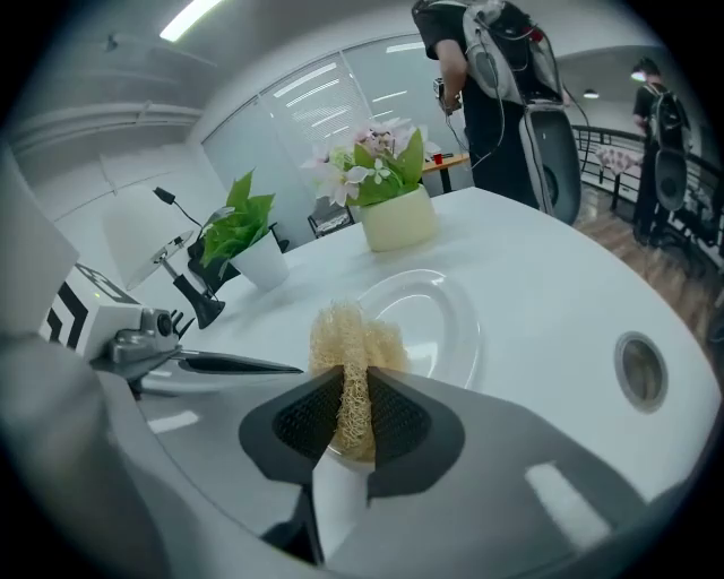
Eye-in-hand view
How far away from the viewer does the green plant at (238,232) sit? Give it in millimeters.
It's about 246 mm away.

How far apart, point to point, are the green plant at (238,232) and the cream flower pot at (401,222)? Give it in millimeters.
Looks like 266 mm.

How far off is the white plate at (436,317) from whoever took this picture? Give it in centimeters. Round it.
It's about 14 cm away.

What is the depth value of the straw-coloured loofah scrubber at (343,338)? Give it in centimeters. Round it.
Roughly 11 cm from the viewpoint.

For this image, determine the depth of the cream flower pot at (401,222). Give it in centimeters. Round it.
24 cm from the camera.

